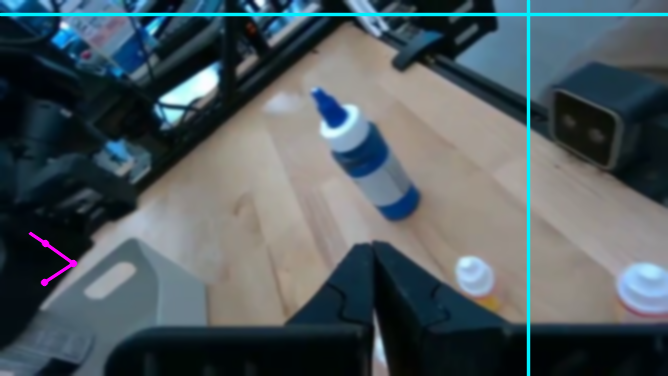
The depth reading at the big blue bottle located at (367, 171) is 8 in.
